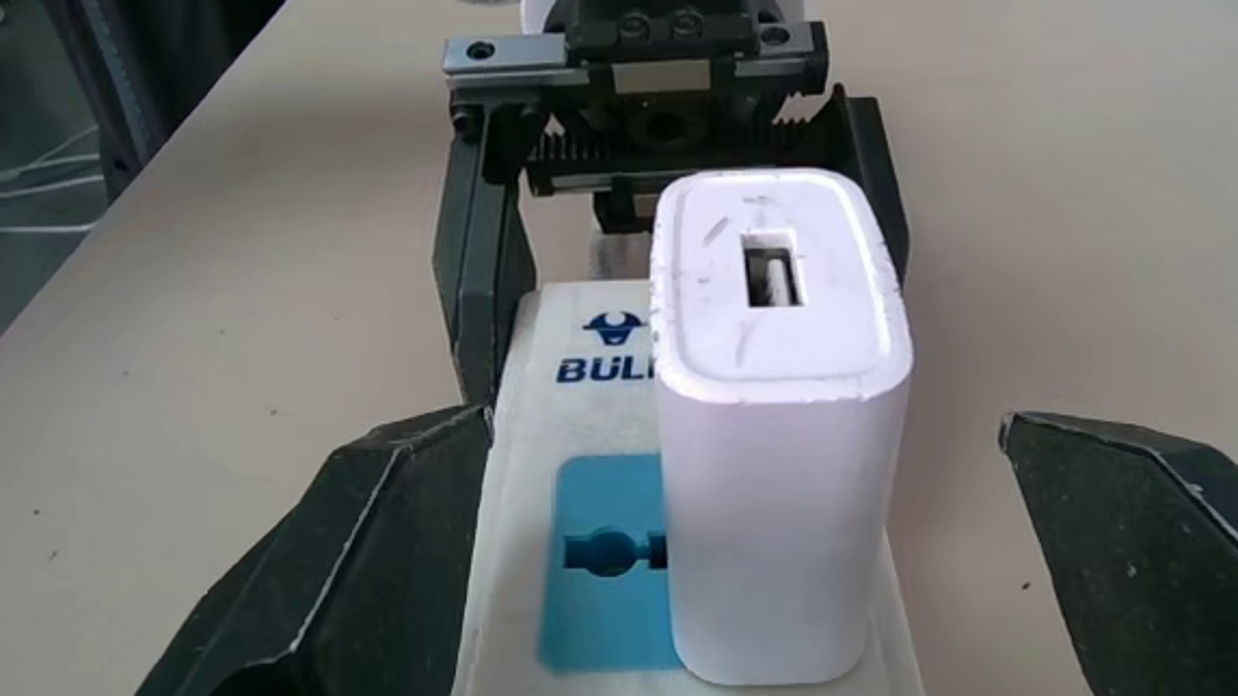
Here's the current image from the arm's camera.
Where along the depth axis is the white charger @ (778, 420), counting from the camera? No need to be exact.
9 centimetres
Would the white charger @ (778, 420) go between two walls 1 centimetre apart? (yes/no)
no
